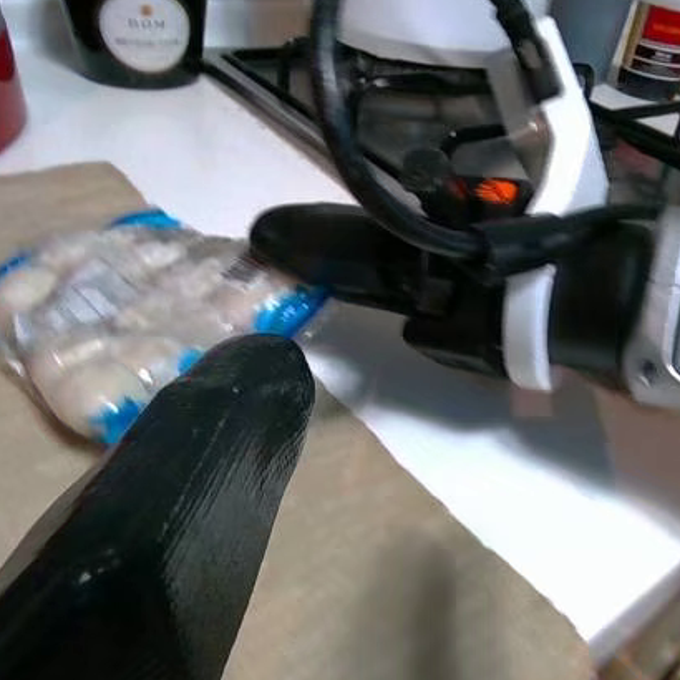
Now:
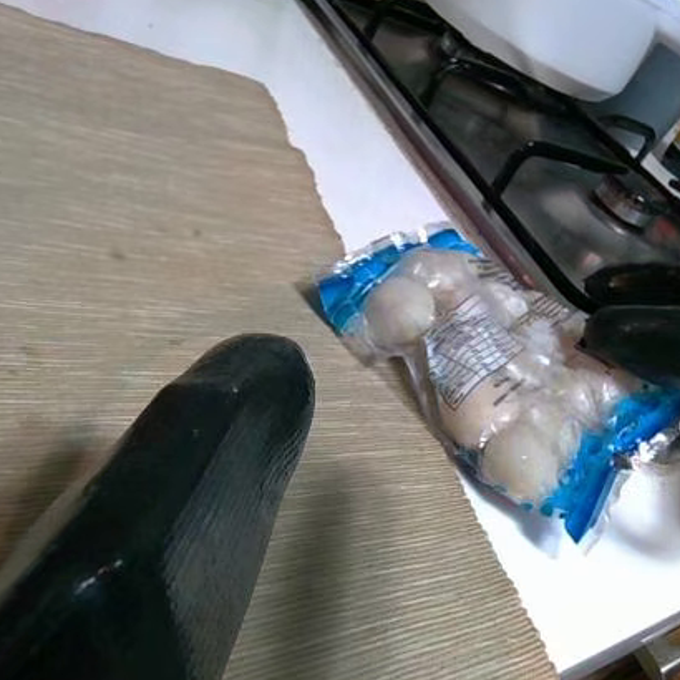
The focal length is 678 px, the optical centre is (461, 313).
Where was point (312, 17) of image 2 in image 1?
[228, 90]
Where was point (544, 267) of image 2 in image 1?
hidden
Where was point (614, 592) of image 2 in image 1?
[624, 536]
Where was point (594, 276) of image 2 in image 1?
hidden
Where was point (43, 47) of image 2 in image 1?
out of view
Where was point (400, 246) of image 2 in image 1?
hidden
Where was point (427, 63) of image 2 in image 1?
[348, 90]
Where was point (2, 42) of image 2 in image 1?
out of view
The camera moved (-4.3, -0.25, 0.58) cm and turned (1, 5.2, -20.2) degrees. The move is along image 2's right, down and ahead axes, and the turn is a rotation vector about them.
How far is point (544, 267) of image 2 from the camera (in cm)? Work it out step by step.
In image 1: hidden, so can't triangulate
Depth ~ 33.6 cm
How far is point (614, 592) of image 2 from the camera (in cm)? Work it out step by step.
In image 1: (624, 536)
Lens distortion: small
Without the rotation = (624, 536) rotated by (-1, -5.2, 20.2) degrees = (474, 578)
Parallax in x = 474 - 614 = -140 px
Pixels from centre = 474 - 461 = 13 px
Depth = (focal length * move right - pixels from centre * move ahead) / parallax = (678 * (-4.3) - 13 * 0.58) / (-140) = (-2915.4 - 7.54) / (-140) = -2922.94 / (-140) = 20.9 cm
